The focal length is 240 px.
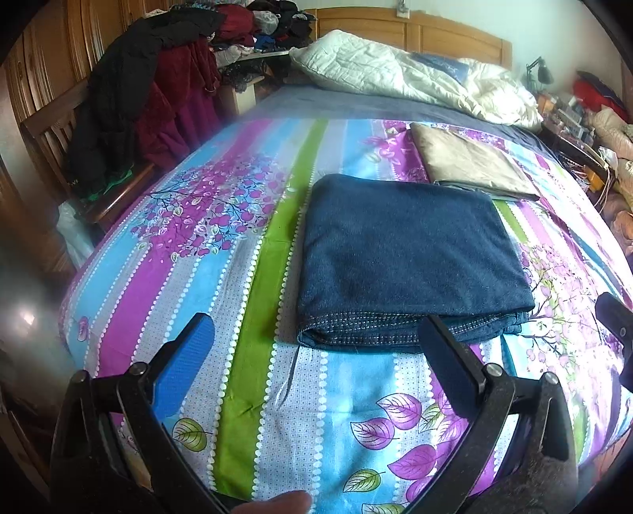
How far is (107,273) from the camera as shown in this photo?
0.298 m

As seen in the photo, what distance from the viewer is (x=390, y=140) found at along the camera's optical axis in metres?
0.551

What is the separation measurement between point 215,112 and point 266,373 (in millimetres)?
1140

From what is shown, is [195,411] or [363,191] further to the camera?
[363,191]

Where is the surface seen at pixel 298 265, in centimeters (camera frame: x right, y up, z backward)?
(-1.8, -1.6, -30.9)

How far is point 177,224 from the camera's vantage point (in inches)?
14.83

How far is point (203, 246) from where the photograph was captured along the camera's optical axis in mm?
338

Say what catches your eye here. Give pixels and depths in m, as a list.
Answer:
- folded tan garment (470,161): 0.428 m
- striped floral bedspread (222,276): 0.300 m
- chair (125,193): 0.664 m

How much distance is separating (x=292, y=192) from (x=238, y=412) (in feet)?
1.119

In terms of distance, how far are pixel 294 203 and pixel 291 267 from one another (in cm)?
13.0

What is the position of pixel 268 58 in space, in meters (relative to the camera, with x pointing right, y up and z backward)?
(-0.248, 1.108, -1.036)

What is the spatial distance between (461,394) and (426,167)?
0.480 metres

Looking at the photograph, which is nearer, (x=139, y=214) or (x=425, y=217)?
(x=425, y=217)

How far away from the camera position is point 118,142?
2.013 ft

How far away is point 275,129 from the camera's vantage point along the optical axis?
0.632 metres

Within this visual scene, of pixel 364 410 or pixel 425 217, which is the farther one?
pixel 425 217

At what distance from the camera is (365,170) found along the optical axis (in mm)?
444

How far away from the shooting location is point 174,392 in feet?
0.212
